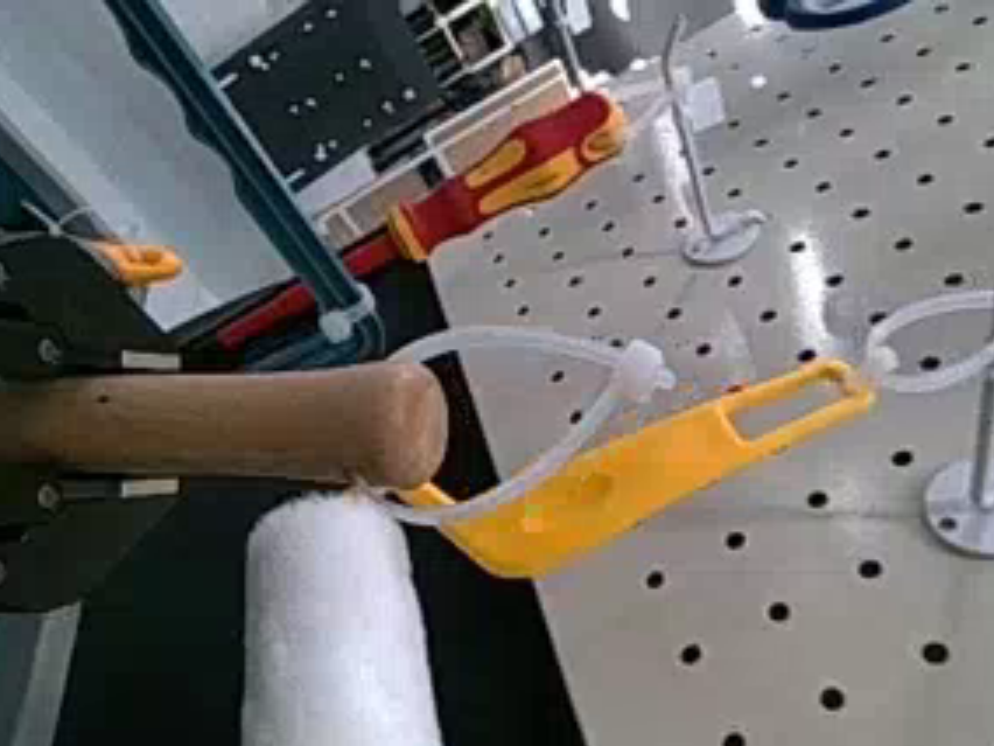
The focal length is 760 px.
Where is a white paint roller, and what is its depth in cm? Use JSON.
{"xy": [341, 733], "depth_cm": 15.1}
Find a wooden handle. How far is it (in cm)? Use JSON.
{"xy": [327, 425], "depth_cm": 10.4}
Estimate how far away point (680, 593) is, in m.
0.243
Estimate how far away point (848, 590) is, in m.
0.220
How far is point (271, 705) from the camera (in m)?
0.159
